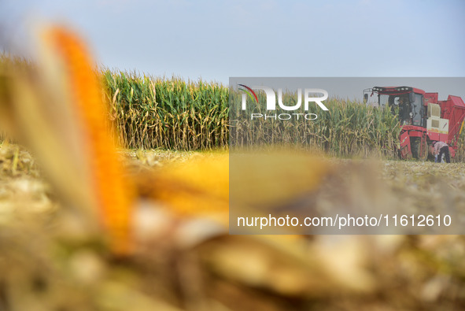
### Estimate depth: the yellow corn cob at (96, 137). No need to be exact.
About 0.35 meters

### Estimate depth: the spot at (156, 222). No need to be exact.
About 0.35 meters

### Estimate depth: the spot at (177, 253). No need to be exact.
About 0.35 meters

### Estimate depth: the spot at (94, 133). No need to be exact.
About 0.35 meters

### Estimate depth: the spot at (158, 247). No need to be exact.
About 0.35 meters

